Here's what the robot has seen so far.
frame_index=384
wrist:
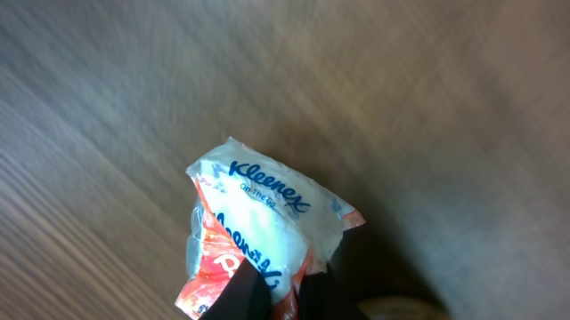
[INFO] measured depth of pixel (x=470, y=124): 0.11 m
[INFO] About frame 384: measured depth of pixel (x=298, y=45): 0.10 m
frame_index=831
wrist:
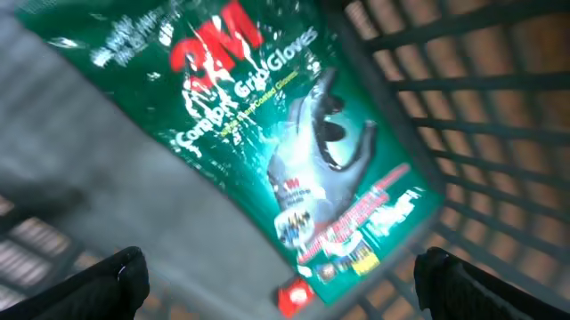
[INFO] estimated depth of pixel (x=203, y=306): 0.24 m
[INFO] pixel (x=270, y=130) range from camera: 0.21 m
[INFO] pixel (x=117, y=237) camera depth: 0.21 m
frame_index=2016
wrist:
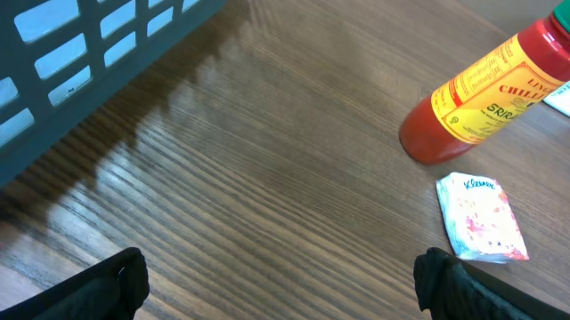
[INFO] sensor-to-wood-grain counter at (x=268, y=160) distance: 0.23 m
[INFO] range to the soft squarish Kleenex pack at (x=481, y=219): 0.24 m
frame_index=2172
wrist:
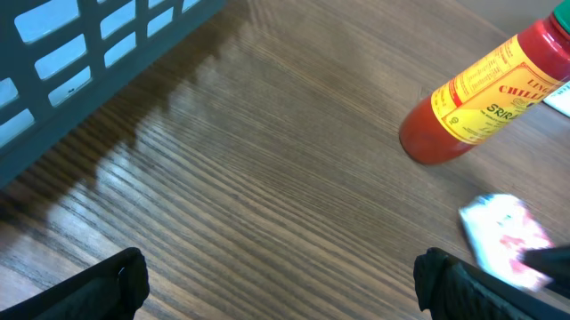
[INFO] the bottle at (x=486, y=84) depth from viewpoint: 0.21 m
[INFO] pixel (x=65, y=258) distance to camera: 0.16 m
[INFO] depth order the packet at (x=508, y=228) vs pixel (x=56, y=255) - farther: The packet at (x=508, y=228)
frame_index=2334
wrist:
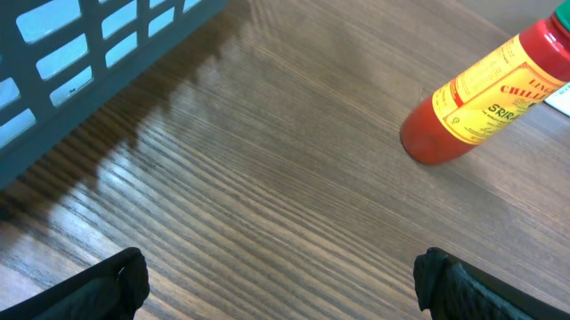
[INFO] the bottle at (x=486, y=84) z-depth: 0.21 m
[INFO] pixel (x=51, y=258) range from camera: 0.16 m
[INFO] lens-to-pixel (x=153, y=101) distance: 0.22 m
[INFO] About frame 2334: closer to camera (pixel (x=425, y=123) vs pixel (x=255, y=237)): Pixel (x=255, y=237)
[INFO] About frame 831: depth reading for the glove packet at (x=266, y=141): 0.22 m
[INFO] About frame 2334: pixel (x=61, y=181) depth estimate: 0.17 m
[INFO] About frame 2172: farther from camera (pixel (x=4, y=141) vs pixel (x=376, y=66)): Pixel (x=376, y=66)
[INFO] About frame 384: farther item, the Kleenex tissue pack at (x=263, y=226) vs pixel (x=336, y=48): Pixel (x=336, y=48)
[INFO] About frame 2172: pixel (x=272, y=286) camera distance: 0.19 m
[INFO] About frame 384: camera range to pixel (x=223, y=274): 0.10 m
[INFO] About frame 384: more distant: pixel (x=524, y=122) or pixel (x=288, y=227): Pixel (x=524, y=122)
